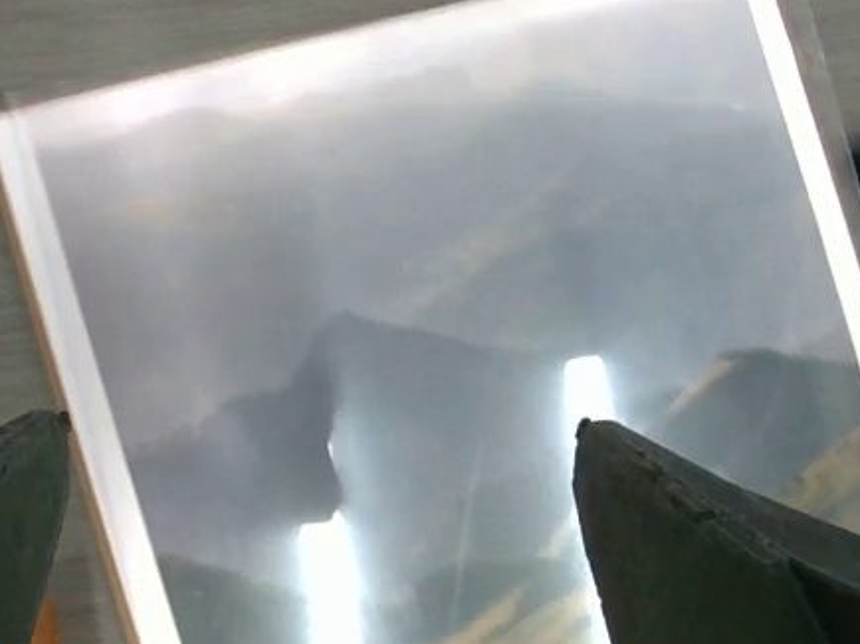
Query: how far away is the glossy sheet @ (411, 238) from the camera in this shot
[A] 0.149 metres
[B] 0.305 metres
Result: [B] 0.305 metres
Query: Could you tell me how far to the left or right the glossy sheet is from the fingers?
[A] 0.031 metres left
[B] 0.031 metres right
Result: [B] 0.031 metres right
